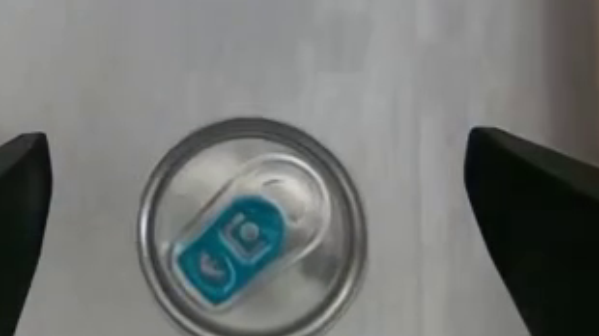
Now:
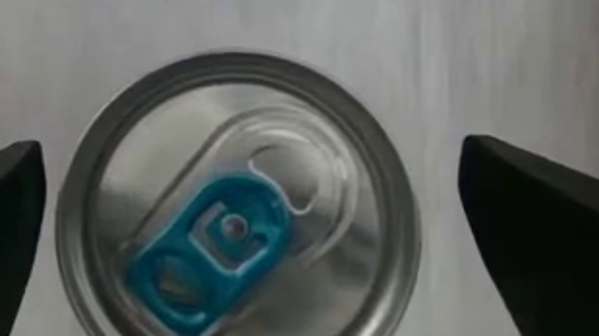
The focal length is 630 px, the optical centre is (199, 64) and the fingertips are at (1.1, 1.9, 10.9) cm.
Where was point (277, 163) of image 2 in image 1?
[279, 191]
